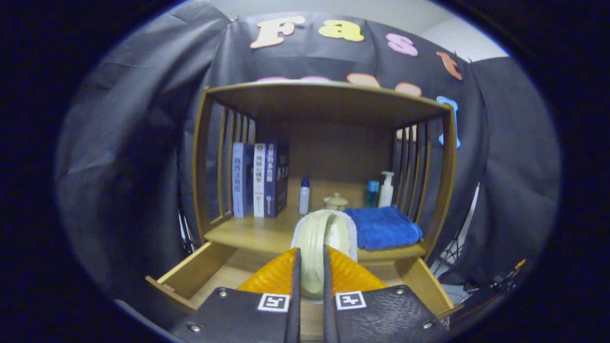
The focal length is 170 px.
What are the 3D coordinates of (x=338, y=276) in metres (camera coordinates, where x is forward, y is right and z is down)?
(0.088, 0.020, 0.075)

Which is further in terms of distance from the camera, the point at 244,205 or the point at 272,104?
the point at 244,205

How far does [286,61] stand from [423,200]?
2.562 feet

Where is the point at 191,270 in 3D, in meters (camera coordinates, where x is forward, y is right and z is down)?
(0.248, -0.249, 0.236)

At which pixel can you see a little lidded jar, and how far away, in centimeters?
[335,201], 52.2 centimeters

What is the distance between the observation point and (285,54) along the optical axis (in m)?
0.598

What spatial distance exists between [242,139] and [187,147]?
0.297 meters

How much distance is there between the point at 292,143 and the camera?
0.639 metres

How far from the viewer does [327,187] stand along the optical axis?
2.093 ft

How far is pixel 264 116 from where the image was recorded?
554mm

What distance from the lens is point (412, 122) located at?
1.401ft

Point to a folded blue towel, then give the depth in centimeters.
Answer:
[381, 226], 34.3 centimeters

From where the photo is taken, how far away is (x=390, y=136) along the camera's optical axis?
600 mm

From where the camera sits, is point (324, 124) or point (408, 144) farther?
point (324, 124)

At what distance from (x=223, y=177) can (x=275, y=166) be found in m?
0.158

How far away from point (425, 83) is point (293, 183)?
2.717 feet

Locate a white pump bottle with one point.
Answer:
[386,189]

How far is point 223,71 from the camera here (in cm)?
58.6

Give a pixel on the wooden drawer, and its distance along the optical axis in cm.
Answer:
(194, 274), 25.5 cm

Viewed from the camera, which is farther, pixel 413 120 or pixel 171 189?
pixel 171 189

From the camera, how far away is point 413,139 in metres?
0.457

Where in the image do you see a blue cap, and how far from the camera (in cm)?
(305, 183), 55.2 cm
